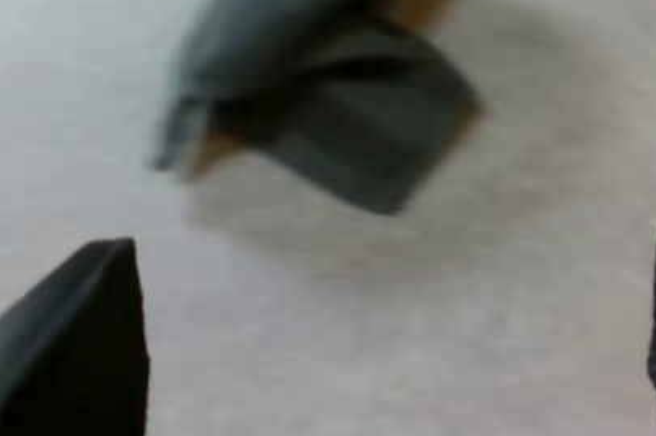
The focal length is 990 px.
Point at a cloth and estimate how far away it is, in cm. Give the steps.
Location: (292, 65)
Endpoints: (206, 12), (448, 63)
Apparent size = sqrt((448 - 206)^2 + (63 - 12)^2) = 247 px
Real size ≈ 13.0 cm
Depth = focal length * real size / apparent size = 990 * 13.0 / 247 = 52.1 cm
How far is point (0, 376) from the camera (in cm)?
8.0
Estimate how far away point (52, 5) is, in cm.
66.8
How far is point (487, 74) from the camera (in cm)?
51.5
